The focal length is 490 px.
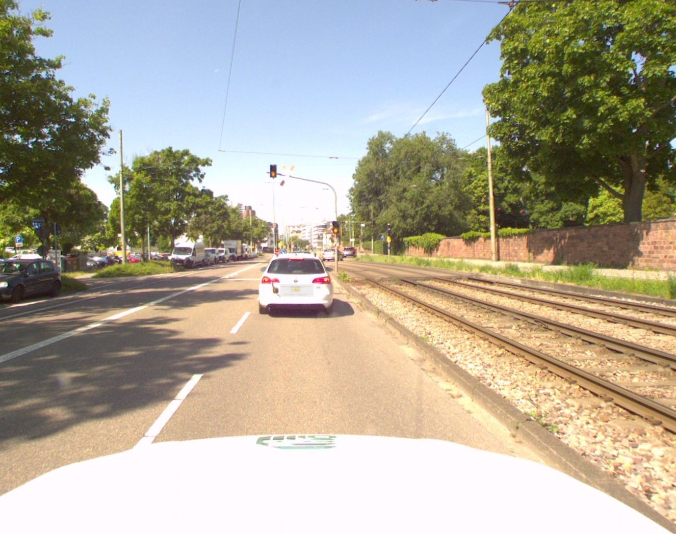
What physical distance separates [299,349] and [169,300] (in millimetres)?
8221

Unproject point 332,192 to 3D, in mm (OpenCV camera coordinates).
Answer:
(-466, -4380, 29492)

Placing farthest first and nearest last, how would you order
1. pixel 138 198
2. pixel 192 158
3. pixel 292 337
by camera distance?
pixel 192 158, pixel 138 198, pixel 292 337

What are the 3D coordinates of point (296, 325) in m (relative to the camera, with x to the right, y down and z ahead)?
(-0.87, 1.14, 9.88)

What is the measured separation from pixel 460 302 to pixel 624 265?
42.5ft

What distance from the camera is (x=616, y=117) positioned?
64.1 ft

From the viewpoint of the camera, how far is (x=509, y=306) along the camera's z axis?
1266 centimetres

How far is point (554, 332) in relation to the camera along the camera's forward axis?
9164 millimetres

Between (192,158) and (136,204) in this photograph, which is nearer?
(136,204)

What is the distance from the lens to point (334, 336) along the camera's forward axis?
8.69 meters

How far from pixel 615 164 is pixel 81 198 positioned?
123ft

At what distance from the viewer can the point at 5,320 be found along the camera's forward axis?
11.2 m

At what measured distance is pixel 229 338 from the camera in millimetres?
8319

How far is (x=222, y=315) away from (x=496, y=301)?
7.18 m

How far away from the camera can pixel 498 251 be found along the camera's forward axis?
3722 cm

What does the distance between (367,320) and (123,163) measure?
31.8 meters

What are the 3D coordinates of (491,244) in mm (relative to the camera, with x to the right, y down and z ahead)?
(10859, -1650, 36973)

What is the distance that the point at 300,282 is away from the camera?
10.9 metres

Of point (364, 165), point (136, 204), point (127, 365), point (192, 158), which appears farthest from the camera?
point (364, 165)

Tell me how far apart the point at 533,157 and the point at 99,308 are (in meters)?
20.5

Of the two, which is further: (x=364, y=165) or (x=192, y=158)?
(x=364, y=165)

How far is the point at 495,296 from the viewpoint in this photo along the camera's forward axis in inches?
600

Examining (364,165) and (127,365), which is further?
(364,165)
